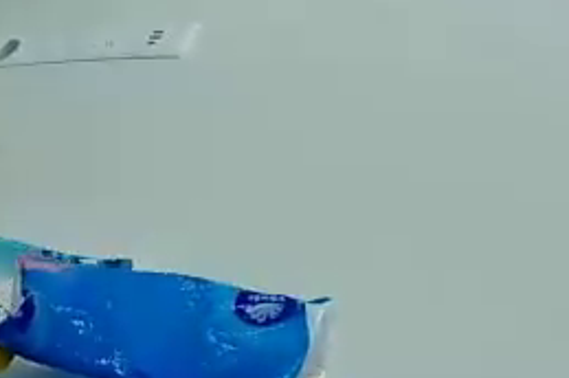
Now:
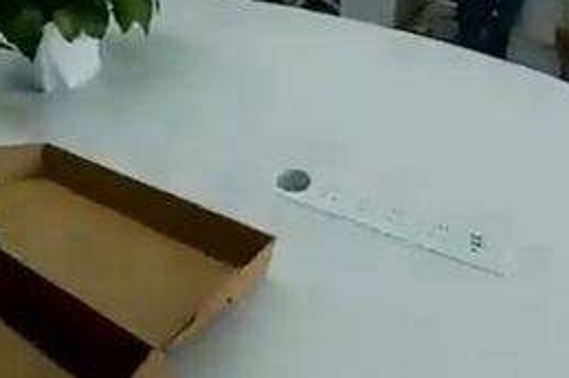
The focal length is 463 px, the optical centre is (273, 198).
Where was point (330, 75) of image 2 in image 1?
out of view
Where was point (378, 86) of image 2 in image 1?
out of view
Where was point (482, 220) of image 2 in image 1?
[174, 16]
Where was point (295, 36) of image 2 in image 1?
out of view
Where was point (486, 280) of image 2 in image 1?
[160, 65]
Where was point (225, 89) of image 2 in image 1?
out of view
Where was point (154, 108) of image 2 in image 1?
out of view
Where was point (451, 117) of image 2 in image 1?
out of view
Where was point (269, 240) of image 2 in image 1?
out of view
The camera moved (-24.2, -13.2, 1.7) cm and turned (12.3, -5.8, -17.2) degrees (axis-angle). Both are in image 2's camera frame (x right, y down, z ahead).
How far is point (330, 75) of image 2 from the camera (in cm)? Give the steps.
Match in image 1: out of view, so can't triangulate
Depth by eye ~ 74.3 cm
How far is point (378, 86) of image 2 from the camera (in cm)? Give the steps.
Match in image 1: out of view, so can't triangulate
Depth by eye ~ 71.5 cm
